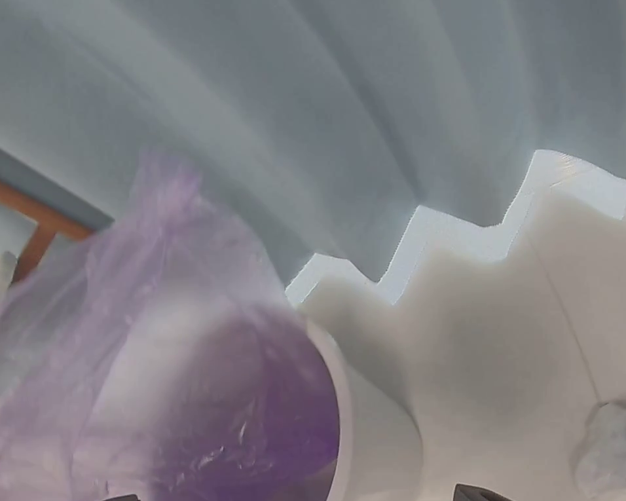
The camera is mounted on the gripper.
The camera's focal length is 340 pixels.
What's the camera's distance to the point at column 430, row 147 in mm?
=> 396 millimeters.
Checking: how far is the point at column 448, row 85 from my camera right now in mm?
=> 302 millimeters.
Give me the range from the camera to the point at column 533, row 348. Report lengths in mm.
=> 347 millimeters.
